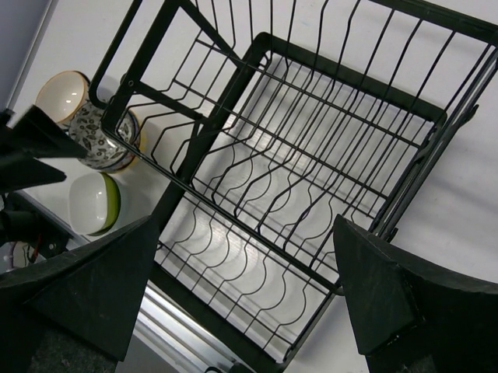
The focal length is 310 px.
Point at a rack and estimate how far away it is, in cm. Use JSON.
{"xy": [303, 131], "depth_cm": 46.6}
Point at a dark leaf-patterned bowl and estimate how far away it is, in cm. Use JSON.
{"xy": [106, 155], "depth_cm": 54.1}
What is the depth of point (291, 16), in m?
0.46
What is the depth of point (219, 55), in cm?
54.0
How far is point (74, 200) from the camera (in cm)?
54.1
